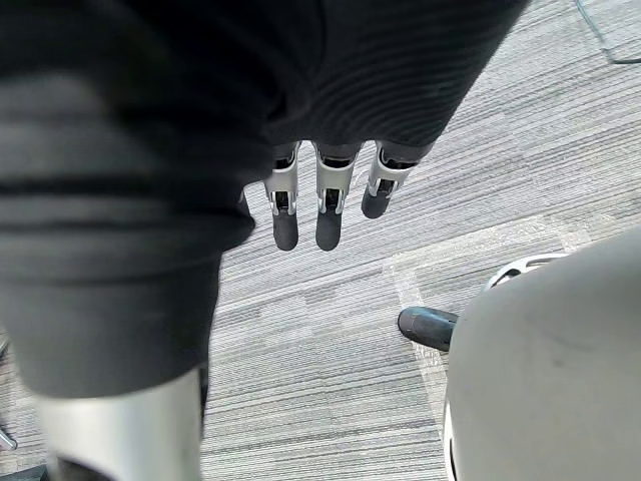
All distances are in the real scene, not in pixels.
The estimated distance from the spot at pixel [443, 46] to the spot at pixel [566, 224] is twenty-two inches.
The camera is separated from the spot at pixel [567, 79] by twenty inches.
Relative to the camera, the spot at pixel [443, 46] sits at a depth of two inches.
Checking the spot at pixel [341, 461] against the spot at pixel [62, 200], the one with less depth is the spot at pixel [62, 200].
Measured point to point, the spot at pixel [633, 281] and the spot at pixel [341, 461] are twenty-one inches apart.
The camera sees the spot at pixel [633, 281] at a depth of five inches.
